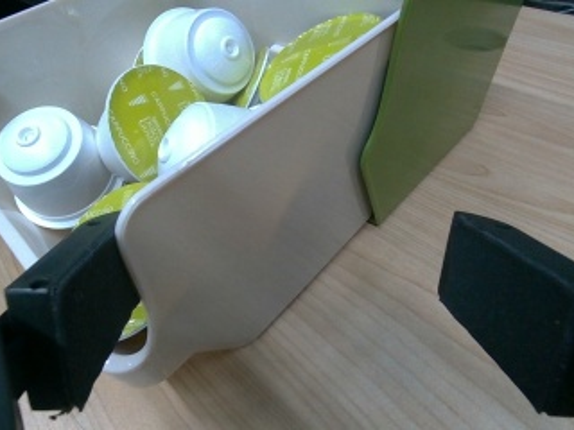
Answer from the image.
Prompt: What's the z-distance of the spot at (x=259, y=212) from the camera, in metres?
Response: 0.107m

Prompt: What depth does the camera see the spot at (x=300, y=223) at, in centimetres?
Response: 14.4cm

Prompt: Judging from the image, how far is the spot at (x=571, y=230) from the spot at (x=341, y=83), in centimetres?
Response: 16.6cm

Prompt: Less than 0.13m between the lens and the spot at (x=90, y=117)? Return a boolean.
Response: false

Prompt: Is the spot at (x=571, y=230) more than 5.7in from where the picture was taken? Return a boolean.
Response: true

